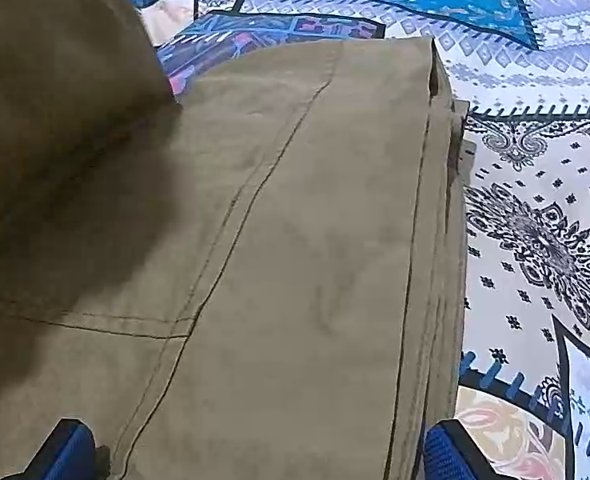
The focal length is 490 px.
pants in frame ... yes
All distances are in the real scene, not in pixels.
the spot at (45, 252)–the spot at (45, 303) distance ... 2 centimetres
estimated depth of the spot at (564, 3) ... 40 centimetres
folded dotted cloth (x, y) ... not in the image
